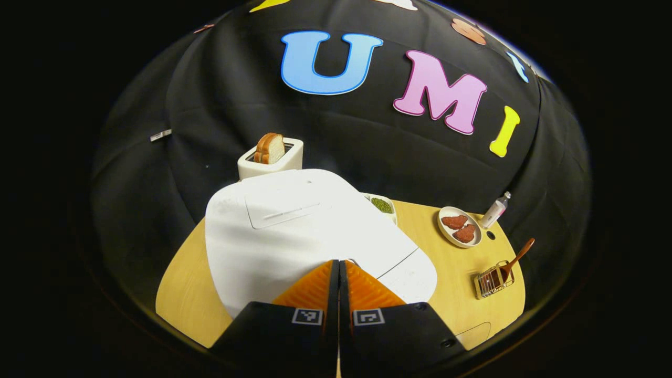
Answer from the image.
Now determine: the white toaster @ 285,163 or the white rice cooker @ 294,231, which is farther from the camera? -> The white toaster
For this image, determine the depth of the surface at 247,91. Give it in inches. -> Approximately 16.1 in
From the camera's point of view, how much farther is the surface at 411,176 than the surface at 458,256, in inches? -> Approximately 7.4 in
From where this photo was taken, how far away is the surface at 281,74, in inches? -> Approximately 15.1 in
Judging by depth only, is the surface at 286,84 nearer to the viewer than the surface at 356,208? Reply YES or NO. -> NO
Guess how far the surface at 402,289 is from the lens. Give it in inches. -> Approximately 5.2 in
